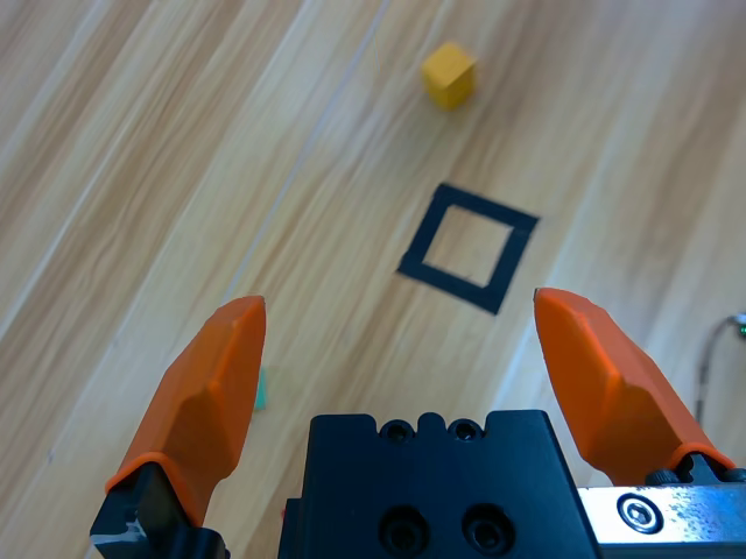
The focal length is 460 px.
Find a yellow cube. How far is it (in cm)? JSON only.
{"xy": [448, 75], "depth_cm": 43.5}
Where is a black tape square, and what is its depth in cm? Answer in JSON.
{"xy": [423, 230], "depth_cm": 44.7}
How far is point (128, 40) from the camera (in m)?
0.610
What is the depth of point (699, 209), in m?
0.392
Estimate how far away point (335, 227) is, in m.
0.470
